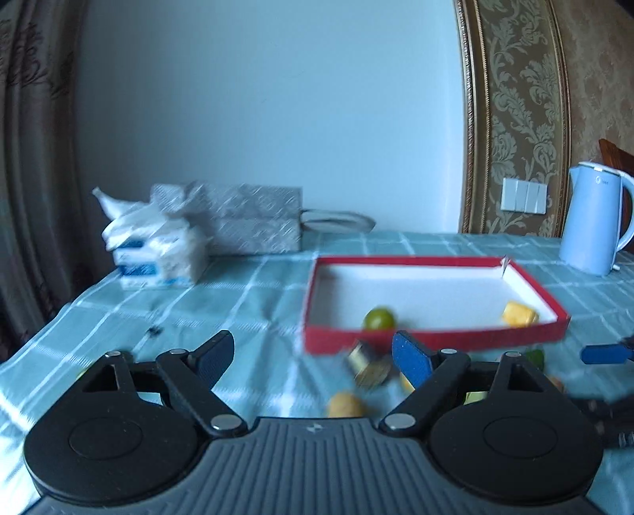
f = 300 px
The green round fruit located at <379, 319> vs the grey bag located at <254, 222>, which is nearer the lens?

The closer one is the green round fruit.

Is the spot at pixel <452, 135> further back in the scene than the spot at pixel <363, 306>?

yes

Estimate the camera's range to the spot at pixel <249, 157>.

It's roughly 77.6 centimetres from the lens.

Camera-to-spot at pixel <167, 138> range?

Its depth is about 75.7 centimetres.

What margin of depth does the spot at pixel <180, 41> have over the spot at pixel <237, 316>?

It's 28.9 centimetres deeper.

